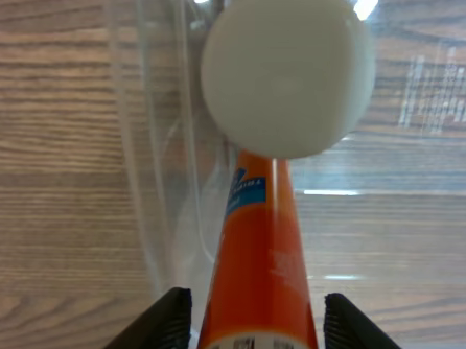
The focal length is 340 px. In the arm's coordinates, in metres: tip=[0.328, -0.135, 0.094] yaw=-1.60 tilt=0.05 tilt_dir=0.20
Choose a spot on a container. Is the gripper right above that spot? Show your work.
Container: at (444, 196)
Spot straight below the gripper: (257, 175)
Error right in the image ≈ 0.106 m
Error up in the image ≈ -0.011 m
Image right, in the arm's axes = (cos(yaw), sin(yaw)) = (cos(-1.60), sin(-1.60)) = (-0.029, -1.000)
Image up, in the arm's axes = (-sin(yaw), cos(yaw)) = (1.000, -0.029)
Move = error right × image right + error up × image up = 0.106 × (-0.029, -1.000) + (-0.011) × (1.000, -0.029) = (-0.014, -0.106) m
Goal = tip + move = (0.328, -0.135) + (-0.014, -0.106) = (0.314, -0.241) m
Length of the move = √((-0.014)² + (-0.106)²) = 0.107 m
Lined up (within 0.02 m)? 0.107 ≥ 0.02, so no
